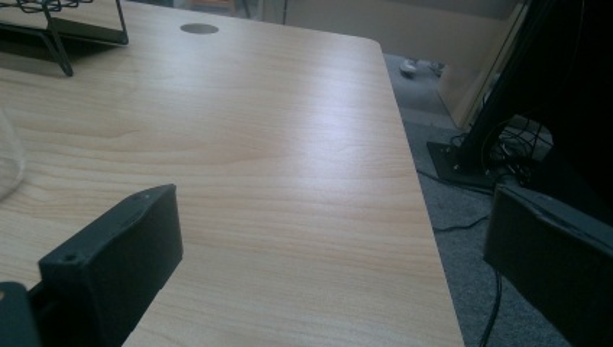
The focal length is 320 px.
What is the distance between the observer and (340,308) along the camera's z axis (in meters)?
0.135

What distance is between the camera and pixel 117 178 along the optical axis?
180 millimetres

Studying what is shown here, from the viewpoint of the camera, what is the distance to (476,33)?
4.825 feet

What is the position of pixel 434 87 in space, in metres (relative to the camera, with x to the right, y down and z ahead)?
(0.877, -0.586, 2.135)

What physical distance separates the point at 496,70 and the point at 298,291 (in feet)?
5.810

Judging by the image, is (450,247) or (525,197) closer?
(525,197)

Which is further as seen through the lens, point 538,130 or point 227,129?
point 538,130

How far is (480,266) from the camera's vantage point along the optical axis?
0.982m

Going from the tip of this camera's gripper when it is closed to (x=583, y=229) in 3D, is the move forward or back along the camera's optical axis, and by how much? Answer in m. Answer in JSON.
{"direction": "back", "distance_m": 0.047}

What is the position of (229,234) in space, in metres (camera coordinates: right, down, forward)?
(-0.039, 0.031, 0.159)

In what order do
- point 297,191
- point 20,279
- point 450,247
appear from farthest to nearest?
point 450,247 > point 297,191 > point 20,279

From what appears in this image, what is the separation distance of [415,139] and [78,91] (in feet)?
4.915

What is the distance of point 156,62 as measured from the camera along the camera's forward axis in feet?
1.031

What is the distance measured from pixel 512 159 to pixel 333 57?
1321 millimetres

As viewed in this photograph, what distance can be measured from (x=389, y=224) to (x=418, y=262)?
27 millimetres

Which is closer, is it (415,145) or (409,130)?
(415,145)

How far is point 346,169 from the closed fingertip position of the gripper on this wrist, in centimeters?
10.3

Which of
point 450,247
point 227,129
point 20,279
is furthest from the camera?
point 450,247

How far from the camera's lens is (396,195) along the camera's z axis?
198mm

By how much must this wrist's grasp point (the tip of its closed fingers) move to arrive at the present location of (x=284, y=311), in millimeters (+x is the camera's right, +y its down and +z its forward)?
(-18, 51, 19)

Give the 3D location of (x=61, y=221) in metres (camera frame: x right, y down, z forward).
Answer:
(-0.119, 0.024, 0.152)

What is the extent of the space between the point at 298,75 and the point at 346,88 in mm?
53

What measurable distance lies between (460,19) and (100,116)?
1.632 m

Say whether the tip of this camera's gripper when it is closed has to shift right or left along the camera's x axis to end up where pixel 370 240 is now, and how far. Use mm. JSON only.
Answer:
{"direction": "right", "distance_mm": 26}

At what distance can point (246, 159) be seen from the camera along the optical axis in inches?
8.21

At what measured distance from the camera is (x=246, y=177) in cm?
19.5

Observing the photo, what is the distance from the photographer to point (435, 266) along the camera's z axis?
159 mm
